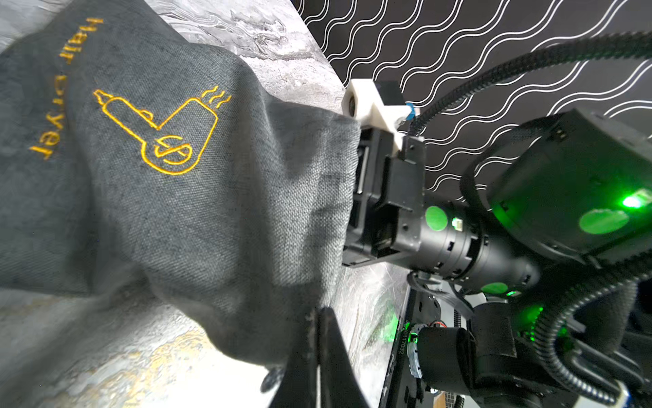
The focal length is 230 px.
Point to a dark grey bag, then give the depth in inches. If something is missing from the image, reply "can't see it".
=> (x=183, y=211), 5.1 inches
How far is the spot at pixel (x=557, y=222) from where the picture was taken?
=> Somewhere near 4.6 inches.
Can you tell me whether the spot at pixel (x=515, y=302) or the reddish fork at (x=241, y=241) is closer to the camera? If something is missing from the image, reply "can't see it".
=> can't see it
